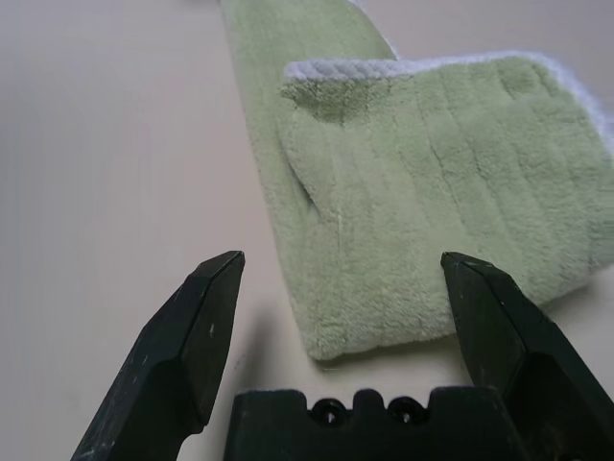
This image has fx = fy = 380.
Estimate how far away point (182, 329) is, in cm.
8.2
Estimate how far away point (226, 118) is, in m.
0.21
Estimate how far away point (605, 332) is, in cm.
15.7
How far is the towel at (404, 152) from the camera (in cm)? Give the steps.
Actual span ≈ 13.7 cm
Edges: (262, 183), (598, 112)
Span in the image = √((598 - 262)² + (183 - 112)²) = 343 px
Depth = focal length × actual span / span in the image = 380 × 13.7 / 343 = 15.2 cm
